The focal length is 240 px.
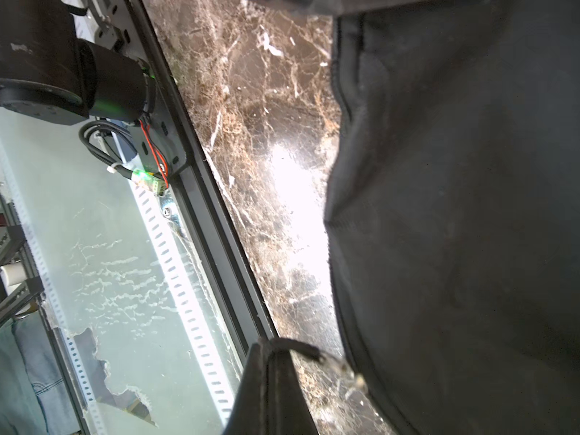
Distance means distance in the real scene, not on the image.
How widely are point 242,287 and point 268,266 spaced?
4.2 centimetres

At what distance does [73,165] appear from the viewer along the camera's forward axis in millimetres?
357

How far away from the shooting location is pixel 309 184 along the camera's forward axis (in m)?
0.219

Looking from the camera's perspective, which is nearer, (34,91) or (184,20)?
(34,91)

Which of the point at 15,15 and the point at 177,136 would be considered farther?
the point at 177,136

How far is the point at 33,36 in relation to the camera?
0.152m

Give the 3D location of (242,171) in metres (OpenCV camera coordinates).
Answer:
(-0.049, -0.044, 0.244)

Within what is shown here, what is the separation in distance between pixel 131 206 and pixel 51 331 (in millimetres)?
410

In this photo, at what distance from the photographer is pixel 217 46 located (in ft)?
0.766

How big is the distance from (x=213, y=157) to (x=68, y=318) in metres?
0.464

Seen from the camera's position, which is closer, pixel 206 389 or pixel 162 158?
pixel 162 158

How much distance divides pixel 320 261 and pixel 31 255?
0.617 m

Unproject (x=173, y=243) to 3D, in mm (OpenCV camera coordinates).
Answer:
(-146, 30, 291)

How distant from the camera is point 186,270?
288 mm

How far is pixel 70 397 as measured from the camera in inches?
18.99

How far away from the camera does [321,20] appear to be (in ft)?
0.639

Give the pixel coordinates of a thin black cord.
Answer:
(298, 347)

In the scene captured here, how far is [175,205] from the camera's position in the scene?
0.281 meters
